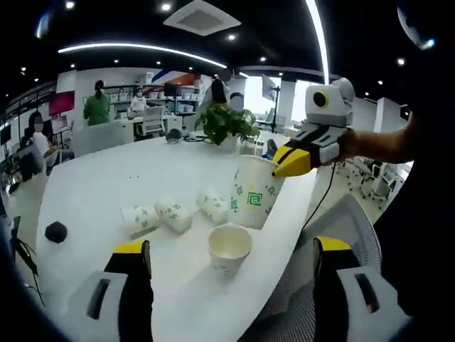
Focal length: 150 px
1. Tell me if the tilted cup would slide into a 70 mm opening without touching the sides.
Yes
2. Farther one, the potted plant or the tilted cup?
The potted plant
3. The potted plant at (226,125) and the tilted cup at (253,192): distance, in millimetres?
About 686 mm
